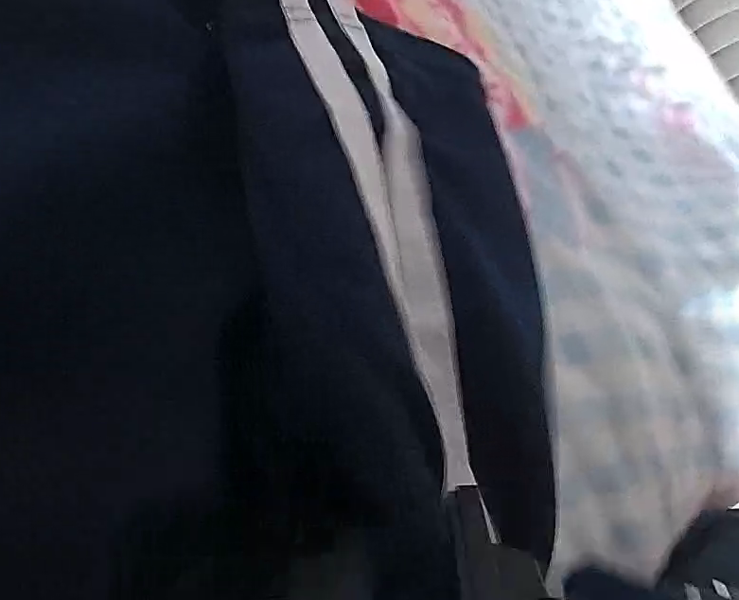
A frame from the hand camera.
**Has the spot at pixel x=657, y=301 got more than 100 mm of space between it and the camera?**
yep

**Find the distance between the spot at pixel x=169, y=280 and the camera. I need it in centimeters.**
11.5 cm

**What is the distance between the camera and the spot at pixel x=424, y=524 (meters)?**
0.104 m

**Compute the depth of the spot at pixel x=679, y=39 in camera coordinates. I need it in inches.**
24.4 in

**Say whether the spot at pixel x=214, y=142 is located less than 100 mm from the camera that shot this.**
nope

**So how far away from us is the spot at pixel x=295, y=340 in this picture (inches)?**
4.4 in

